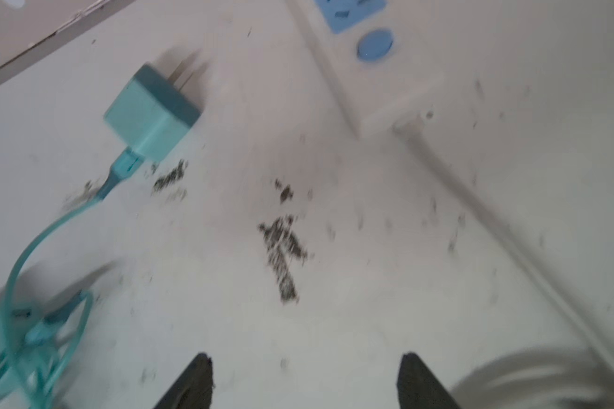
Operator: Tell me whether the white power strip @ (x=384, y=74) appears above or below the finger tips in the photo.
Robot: above
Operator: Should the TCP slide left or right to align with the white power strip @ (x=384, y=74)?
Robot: right
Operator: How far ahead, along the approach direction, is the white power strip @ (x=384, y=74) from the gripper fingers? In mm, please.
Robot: 114 millimeters
